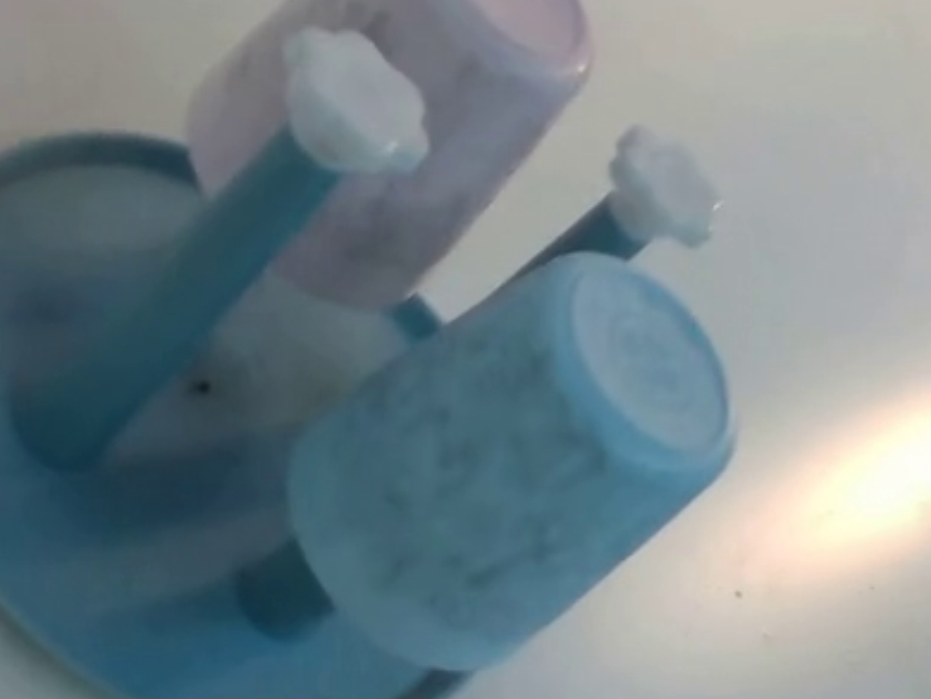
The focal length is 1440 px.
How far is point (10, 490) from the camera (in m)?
0.360
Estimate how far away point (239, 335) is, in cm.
43.8
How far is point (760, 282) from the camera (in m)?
0.667
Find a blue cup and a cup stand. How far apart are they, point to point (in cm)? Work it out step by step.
Blue cup: at (469, 492), depth ≈ 30.3 cm
Cup stand: at (113, 561), depth ≈ 36.9 cm
Offset in the image plane ≈ 9.6 cm
Depth offset = 36.9 − 30.3 = 6.6 cm
Total distance = √(offset in the image plane² + depth offset²) = √(9.6² + 6.6²) = 11.6 cm
